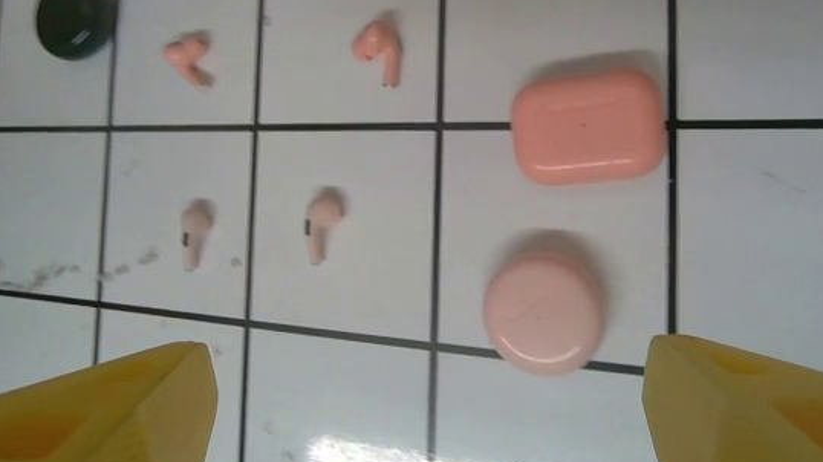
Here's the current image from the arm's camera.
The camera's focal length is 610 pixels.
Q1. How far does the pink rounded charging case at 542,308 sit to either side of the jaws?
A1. Roughly 4.9 cm right.

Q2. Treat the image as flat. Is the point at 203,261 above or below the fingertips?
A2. In the image, the point at 203,261 is above the fingertips.

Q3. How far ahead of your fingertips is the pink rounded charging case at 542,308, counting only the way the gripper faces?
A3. Approx. 11.9 cm.

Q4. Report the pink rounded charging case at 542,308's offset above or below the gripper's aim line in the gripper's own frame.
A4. The gripper should go 9.2 cm down.

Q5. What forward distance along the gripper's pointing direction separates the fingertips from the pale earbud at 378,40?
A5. About 20.5 cm.

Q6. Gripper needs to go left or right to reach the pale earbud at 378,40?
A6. The pale earbud at 378,40? left.

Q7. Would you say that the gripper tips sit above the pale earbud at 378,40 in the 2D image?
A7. No.

